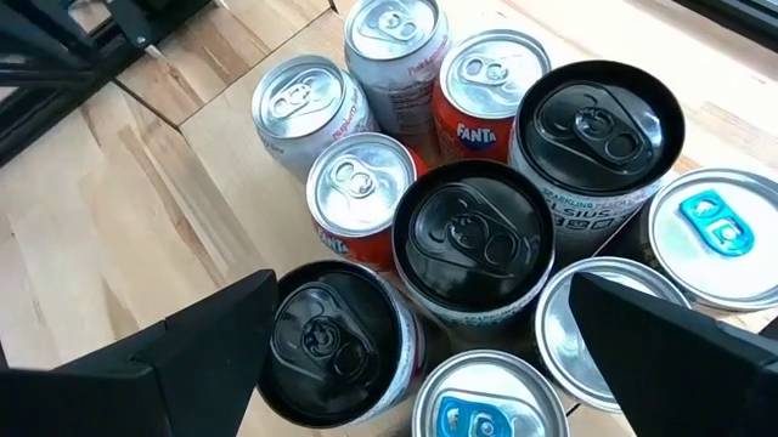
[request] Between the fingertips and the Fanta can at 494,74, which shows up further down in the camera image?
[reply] In the camera image, the fingertips appear further down.
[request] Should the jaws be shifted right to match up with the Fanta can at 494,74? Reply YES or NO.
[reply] YES
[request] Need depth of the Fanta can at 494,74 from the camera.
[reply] I'd estimate 193 mm.
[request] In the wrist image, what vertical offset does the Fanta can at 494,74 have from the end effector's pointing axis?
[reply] It's 54 mm up.
